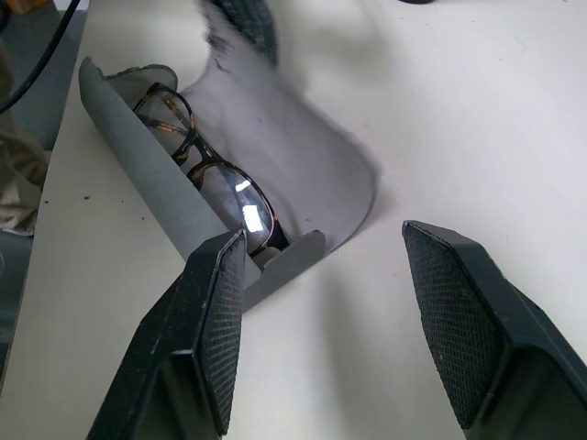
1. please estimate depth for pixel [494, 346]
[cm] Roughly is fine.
6 centimeters
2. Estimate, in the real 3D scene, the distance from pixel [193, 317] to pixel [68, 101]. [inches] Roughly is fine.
9 inches
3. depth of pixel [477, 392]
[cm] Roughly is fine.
7 centimeters
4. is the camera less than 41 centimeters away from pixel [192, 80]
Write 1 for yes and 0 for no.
1
